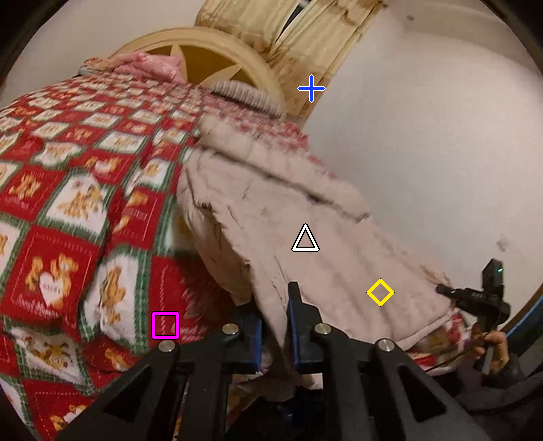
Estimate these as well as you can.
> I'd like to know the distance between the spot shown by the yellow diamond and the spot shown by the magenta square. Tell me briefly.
Around 25.4cm.
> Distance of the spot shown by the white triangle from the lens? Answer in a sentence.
That's 26.3cm.
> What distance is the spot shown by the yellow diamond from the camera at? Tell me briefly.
Approximately 24.8cm.
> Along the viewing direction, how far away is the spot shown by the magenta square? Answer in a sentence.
The depth is 13.7cm.
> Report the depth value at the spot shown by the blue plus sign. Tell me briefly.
Close to 166.6cm.
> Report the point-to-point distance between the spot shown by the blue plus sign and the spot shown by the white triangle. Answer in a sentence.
It's about 202.5cm.
